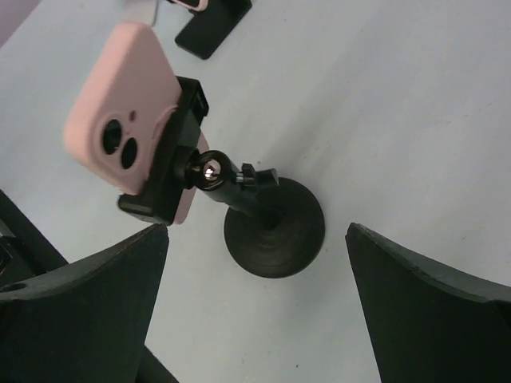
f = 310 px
To move the pink phone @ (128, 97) away from the middle of the image, do I slide it left or right? Left
After a pan to centre the pink phone that goes twice as far as needed, on which side of centre does the pink phone end up, left or right? Right
